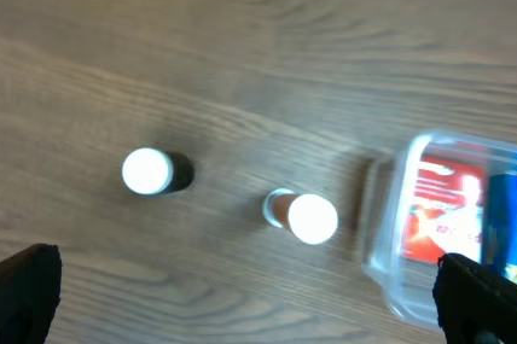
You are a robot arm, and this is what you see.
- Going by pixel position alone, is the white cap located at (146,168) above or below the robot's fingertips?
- Above.
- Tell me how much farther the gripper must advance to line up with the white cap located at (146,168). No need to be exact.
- Approximately 14 centimetres.
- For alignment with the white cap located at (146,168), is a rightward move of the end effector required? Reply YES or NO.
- NO.
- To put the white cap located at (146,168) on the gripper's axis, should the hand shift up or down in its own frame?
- Down.
